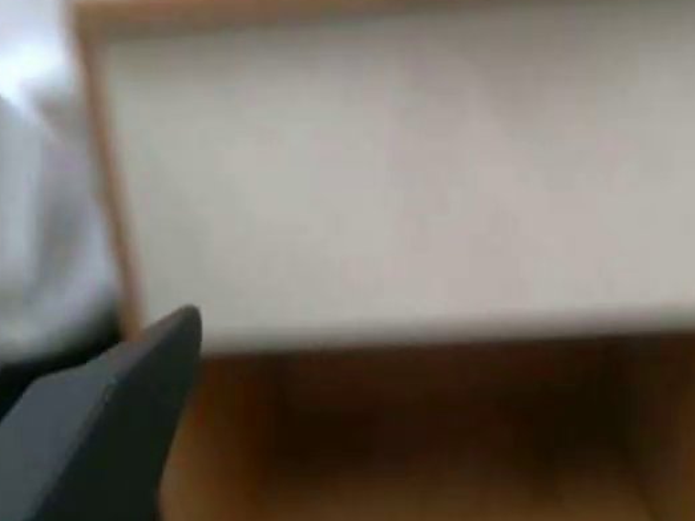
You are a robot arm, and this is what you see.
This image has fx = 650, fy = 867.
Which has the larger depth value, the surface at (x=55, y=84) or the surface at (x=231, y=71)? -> surface at (x=55, y=84)
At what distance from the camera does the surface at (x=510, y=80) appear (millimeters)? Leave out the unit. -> 351
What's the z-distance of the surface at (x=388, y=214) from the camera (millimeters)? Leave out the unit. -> 382
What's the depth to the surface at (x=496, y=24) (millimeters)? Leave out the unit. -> 343
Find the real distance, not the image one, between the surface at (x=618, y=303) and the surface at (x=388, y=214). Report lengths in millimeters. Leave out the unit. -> 145
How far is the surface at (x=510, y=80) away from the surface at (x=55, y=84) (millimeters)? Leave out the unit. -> 322
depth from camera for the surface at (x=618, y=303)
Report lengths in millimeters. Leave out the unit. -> 381
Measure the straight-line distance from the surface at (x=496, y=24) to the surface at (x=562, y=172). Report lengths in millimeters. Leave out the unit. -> 73
